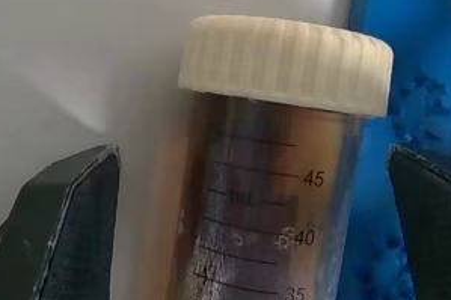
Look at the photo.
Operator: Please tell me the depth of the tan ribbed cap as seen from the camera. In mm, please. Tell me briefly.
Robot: 93 millimetres or so.
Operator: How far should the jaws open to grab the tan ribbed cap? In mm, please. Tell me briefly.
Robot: About 13 millimetres across.
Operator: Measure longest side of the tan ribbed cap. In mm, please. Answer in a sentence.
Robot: My estimate is 34 millimetres.
